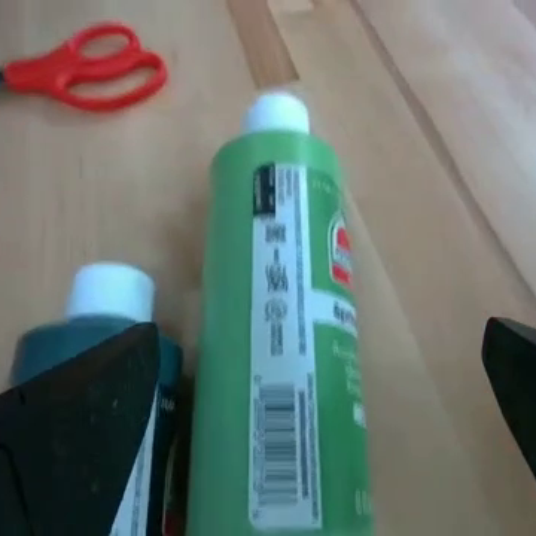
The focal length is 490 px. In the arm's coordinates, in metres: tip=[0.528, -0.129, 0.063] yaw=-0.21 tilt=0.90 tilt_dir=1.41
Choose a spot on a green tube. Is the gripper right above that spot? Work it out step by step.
Green tube: at (283, 343)
Spot straight below the gripper: (335, 386)
Error right in the image ≈ -0.013 m
Error up in the image ≈ 0.010 m
Image right, in the arm's axes = (cos(yaw), sin(yaw)) = (cos(-0.21), sin(-0.21)) = (0.978, -0.208)
Image up, in the arm's axes = (-sin(yaw), cos(yaw)) = (0.208, 0.978)
Move = error right · image right + error up · image up = -0.013 · (0.978, -0.208) + 0.010 · (0.208, 0.978) = (-0.011, 0.012) m
New position = tip + move = (0.528, -0.129) + (-0.011, 0.012) = (0.517, -0.117) m
Distance to move = √((-0.011)² + 0.012²) = 0.016 m
Lined up (within 0.02 m)? 0.016 < 0.02, so yes
